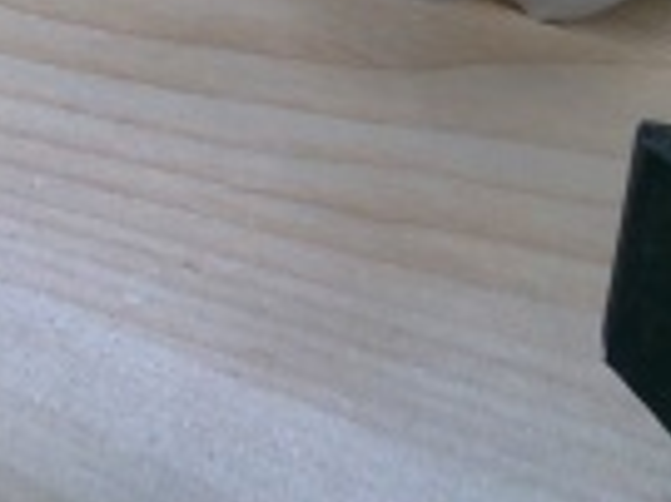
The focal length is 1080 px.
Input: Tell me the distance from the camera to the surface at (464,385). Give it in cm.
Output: roughly 15.1 centimeters
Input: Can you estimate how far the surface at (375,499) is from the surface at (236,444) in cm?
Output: roughly 1.8 centimeters
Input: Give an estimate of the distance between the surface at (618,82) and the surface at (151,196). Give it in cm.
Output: roughly 8.1 centimeters
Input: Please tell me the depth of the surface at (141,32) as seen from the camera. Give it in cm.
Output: roughly 17.9 centimeters
